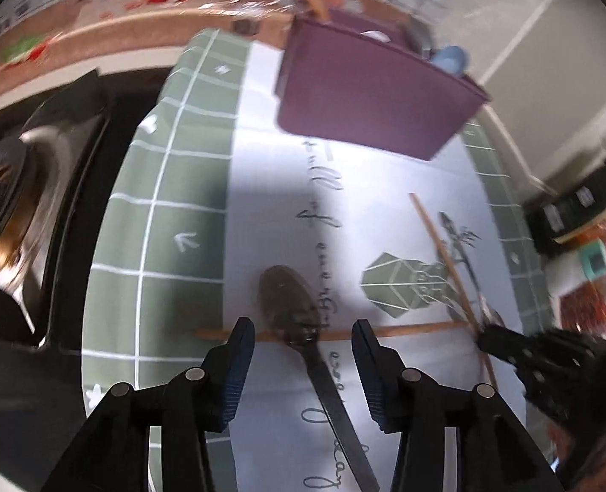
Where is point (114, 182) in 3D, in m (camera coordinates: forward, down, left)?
(0.136, -0.043, 0.124)

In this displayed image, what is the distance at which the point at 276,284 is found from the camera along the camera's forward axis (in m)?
0.158

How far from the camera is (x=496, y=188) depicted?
10.96 inches

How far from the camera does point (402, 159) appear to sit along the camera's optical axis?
0.244 metres

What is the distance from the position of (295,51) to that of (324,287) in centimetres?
16.7

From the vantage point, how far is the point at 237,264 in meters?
0.156

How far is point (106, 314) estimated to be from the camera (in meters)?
0.108

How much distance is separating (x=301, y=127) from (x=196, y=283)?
0.151 meters

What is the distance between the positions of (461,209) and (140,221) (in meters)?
0.292

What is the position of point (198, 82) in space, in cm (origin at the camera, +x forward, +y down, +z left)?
(19.5, -15.3, 9.6)

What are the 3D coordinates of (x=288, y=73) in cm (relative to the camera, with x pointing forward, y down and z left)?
(16.4, -12.9, 1.0)

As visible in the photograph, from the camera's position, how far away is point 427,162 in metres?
0.258

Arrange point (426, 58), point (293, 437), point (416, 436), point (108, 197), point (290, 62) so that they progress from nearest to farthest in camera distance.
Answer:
point (416, 436) < point (293, 437) < point (108, 197) < point (290, 62) < point (426, 58)

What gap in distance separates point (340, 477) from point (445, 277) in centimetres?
17.7

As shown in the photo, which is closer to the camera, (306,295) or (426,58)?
(306,295)

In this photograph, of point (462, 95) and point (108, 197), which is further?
point (462, 95)

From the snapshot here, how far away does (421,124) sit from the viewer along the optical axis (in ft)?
0.679

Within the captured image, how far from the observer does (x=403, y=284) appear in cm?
18.5

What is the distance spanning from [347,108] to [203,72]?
14.7cm

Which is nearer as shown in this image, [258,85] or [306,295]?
[306,295]

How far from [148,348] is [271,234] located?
0.104 meters

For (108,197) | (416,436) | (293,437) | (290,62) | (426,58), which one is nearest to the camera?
(416,436)

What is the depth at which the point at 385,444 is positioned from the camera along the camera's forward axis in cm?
13.1
